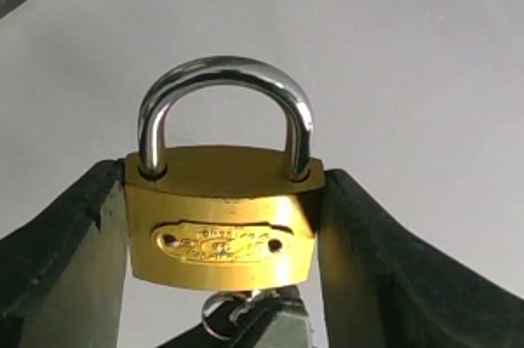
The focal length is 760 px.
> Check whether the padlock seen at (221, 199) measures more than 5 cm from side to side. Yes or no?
no
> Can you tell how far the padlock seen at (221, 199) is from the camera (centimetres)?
14.0 cm
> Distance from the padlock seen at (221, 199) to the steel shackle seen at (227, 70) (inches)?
0.9 in
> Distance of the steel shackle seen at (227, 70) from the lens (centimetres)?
14.1 cm
